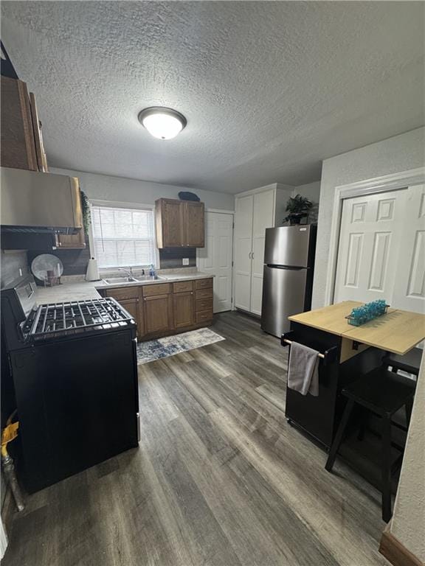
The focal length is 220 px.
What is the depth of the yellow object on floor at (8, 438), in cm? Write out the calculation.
Edges: (16, 421), (5, 457)
Real size ≈ 20.2 cm
Size in pixels = sqrt((16 - 5)^2 + (457 - 421)^2) = 38 px
Distance from the camera = focal length * real size / size in pixels = 220 * 20.2 / 38 = 116.9 cm
